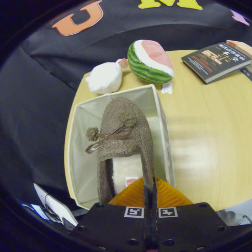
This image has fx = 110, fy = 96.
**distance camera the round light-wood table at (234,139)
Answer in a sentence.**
I'd say 208 mm.

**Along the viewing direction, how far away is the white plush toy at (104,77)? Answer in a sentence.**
I'd say 375 mm.

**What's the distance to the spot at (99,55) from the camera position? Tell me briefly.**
Roughly 587 mm.

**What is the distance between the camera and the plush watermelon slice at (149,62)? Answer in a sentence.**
Its depth is about 295 mm.

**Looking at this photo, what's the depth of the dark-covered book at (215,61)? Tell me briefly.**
248 mm.

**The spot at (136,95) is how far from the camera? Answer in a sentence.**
I'd say 227 mm.

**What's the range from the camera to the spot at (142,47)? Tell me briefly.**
Approximately 307 mm.

